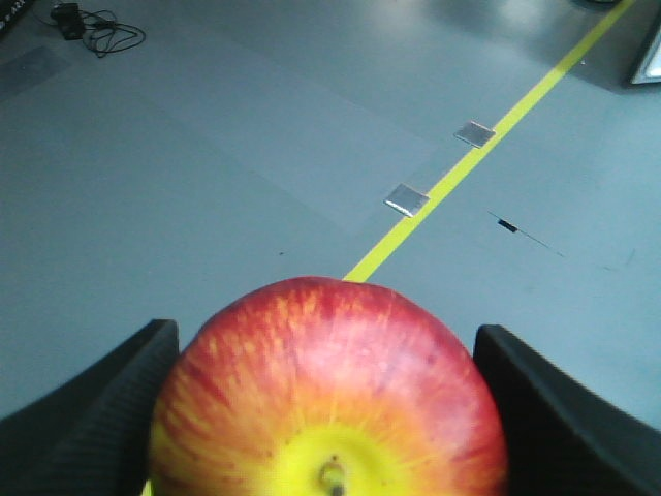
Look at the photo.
**Question:** What's the straight distance from the point at (14,88) over to the point at (226,380) (metres)? Just the number.
**Answer:** 2.58

**Question:** Depth-wise, how much farther is the point at (14,88) than the point at (226,380) (metres)? Just the number.
**Answer:** 2.12

**Question:** Please report the distance between the lens and the point at (327,68). Report lengths in metres. Just the number.
**Answer:** 2.24

**Question:** Depth reading at the point at (39,431) (metres)? Just the number.
**Answer:** 0.07

**Question:** Check if the point at (175,71) is closer to camera than the point at (496,270). Return a boolean.
**Answer:** False

